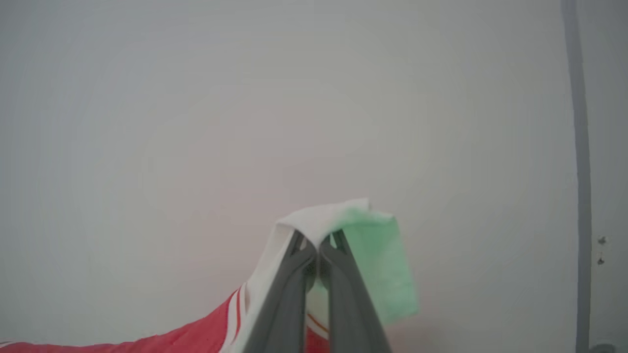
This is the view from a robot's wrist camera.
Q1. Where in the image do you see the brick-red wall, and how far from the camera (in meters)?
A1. not in frame

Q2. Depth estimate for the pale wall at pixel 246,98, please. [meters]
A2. roughly 0.346 m

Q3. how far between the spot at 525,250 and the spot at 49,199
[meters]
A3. roughly 0.750 m

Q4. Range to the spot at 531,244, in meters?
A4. roughly 0.310 m

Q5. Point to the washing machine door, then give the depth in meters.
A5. no washing machine door in this image

